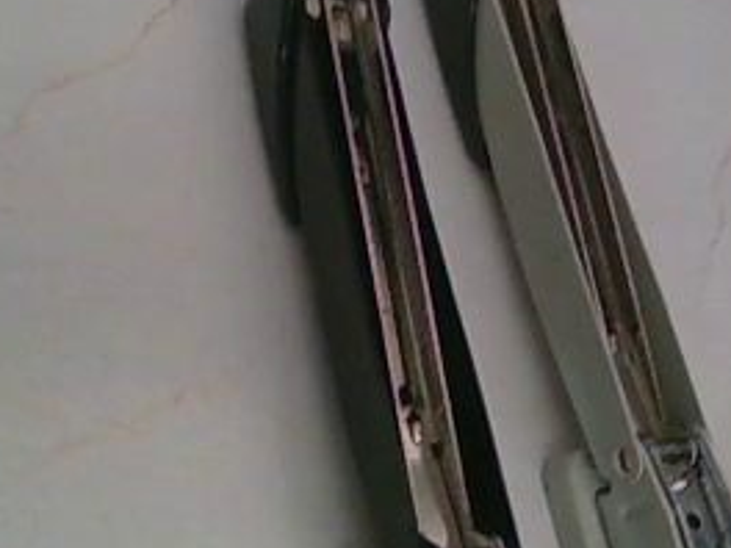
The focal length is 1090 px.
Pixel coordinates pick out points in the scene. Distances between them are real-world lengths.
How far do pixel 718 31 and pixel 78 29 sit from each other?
0.20 m

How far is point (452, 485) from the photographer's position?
0.21 meters

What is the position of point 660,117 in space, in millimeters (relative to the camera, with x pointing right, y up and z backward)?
(85, 45, -310)

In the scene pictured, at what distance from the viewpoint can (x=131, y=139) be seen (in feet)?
0.78

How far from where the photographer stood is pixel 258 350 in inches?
9.14

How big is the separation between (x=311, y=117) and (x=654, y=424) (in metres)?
0.10

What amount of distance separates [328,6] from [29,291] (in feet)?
0.28

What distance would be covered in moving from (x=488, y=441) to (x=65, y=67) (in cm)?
11.9

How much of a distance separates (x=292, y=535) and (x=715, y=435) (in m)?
0.12

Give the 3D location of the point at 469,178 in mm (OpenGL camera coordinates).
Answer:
(26, 24, -273)

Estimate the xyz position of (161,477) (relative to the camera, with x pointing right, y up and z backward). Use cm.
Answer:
(-3.9, -3.9, -21.5)

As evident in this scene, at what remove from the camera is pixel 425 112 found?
274 millimetres

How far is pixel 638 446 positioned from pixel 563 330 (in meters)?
0.03

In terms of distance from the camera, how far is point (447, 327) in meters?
0.22

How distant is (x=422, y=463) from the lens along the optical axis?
210 millimetres

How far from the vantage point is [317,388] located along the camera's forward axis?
0.770 feet

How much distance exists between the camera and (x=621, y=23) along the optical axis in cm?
31.7

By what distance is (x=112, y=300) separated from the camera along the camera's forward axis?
22.2 centimetres
